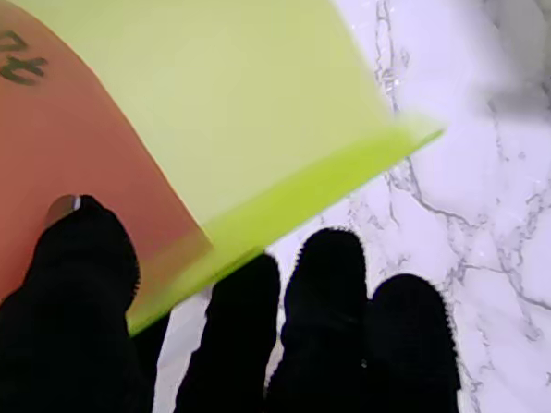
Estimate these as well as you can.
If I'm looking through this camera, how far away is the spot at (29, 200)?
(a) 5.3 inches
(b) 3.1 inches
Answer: (a) 5.3 inches
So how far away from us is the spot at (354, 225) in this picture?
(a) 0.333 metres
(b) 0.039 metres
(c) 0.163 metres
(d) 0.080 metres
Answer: (a) 0.333 metres
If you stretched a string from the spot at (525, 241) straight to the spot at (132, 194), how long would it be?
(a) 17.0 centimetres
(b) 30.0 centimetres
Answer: (a) 17.0 centimetres
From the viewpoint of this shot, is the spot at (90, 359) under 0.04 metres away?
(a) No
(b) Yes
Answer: (a) No
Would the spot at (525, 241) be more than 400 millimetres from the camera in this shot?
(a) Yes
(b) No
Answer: (b) No
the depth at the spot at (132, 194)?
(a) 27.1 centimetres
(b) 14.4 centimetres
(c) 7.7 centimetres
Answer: (b) 14.4 centimetres
